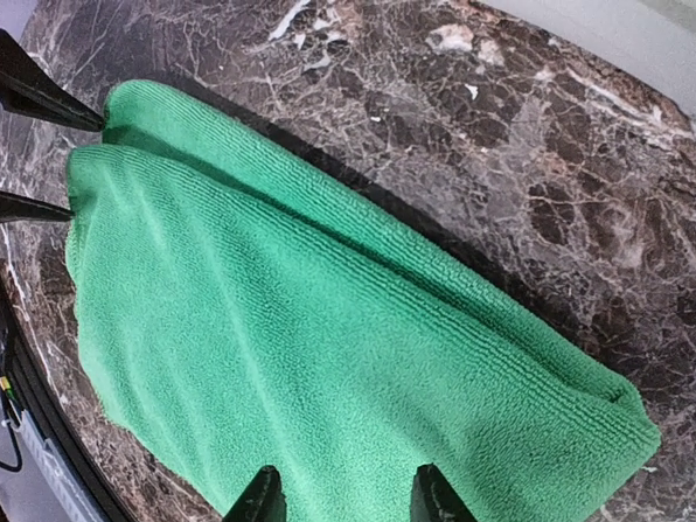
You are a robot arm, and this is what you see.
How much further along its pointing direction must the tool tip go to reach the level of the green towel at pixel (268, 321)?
55mm

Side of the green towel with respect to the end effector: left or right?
left

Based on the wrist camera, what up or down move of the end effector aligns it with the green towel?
up by 15mm

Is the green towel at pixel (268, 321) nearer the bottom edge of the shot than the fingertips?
no

